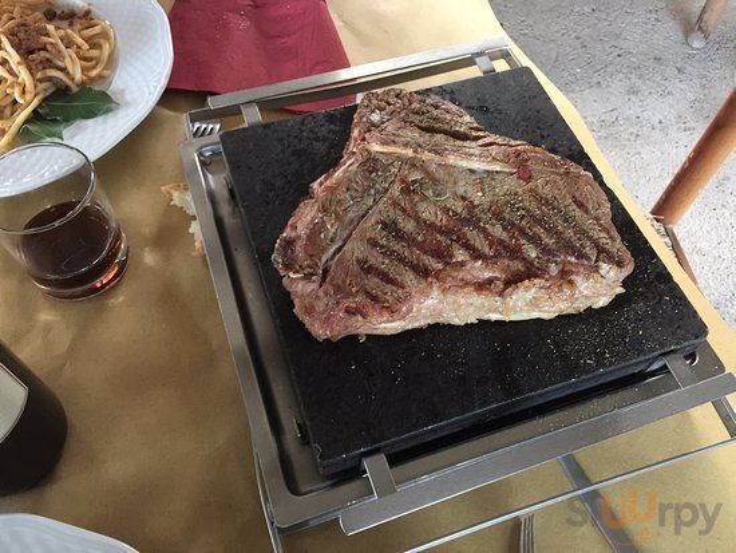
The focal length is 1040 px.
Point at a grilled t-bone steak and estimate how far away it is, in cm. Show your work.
Pixel: (444, 228)
Endpoints: (287, 228), (613, 228)
Span in the image = 613 − 287 = 326 px
Real span ≈ 22.1 cm
Depth = focal length × real span ÷ span in the image = 1040 × 22.1 ÷ 326 = 70.5 cm
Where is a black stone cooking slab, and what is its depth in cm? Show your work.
Pixel: (446, 358)
Endpoints: (253, 245), (687, 350)
Span in the image = √((687 − 253)² + (350 − 245)²) = 447 px
Real span ≈ 29.8 cm
Depth = focal length × real span ÷ span in the image = 1040 × 29.8 ÷ 447 = 69.3 cm
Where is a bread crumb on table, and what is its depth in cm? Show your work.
Pixel: (188, 206)
Endpoints: (174, 182), (204, 253)
Span in the image = √((204 − 174)² + (253 − 182)²) = 77 px
Real span ≈ 6.1 cm
Depth = focal length × real span ÷ span in the image = 1040 × 6.1 ÷ 77 = 82.4 cm
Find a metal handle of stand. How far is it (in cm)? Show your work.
Pixel: (353, 79)
Endpoints: (185, 117), (509, 47)
Span in the image = √((509 − 185)² + (117 − 47)²) = 331 px
Real span ≈ 26.9 cm
Depth = focal length × real span ÷ span in the image = 1040 × 26.9 ÷ 331 = 84.5 cm
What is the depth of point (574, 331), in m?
0.702
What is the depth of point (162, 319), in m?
0.773
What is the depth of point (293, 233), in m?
0.713
